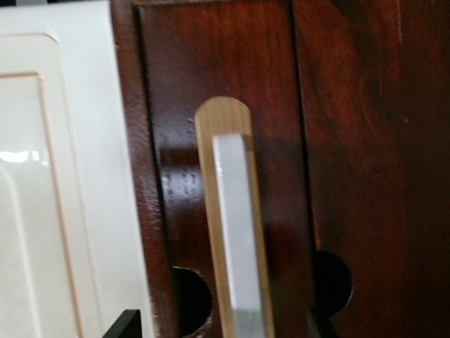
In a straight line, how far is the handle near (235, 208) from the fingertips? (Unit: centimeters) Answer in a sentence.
The handle near (235, 208) sits 4.8 cm from the gripper's fingertips.
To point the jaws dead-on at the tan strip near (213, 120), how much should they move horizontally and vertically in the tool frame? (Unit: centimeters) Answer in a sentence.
The in-plane displacement from the gripper axis to the tan strip near (213, 120) amounts to 0.5 cm to the left and 8.8 cm up.
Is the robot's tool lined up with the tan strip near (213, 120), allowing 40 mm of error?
no
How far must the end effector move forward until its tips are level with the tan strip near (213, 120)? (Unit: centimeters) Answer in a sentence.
Measured along the approach axis, the fingertips are short of the tan strip near (213, 120) by 2.7 cm.
